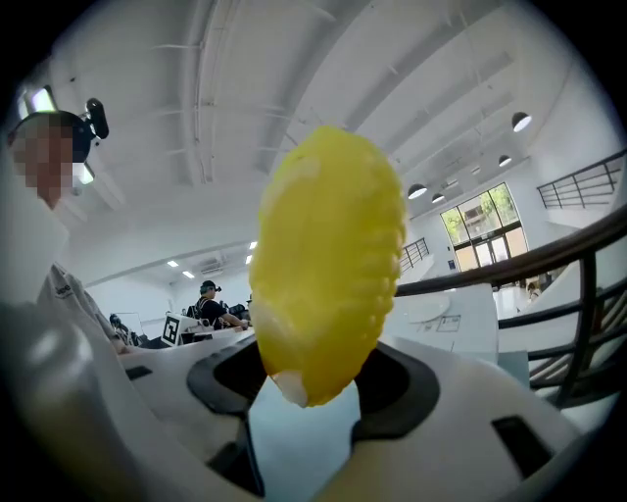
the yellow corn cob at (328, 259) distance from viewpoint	58 mm
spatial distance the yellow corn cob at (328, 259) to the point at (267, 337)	49 mm
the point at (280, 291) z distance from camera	65 mm
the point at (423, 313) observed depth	326 mm
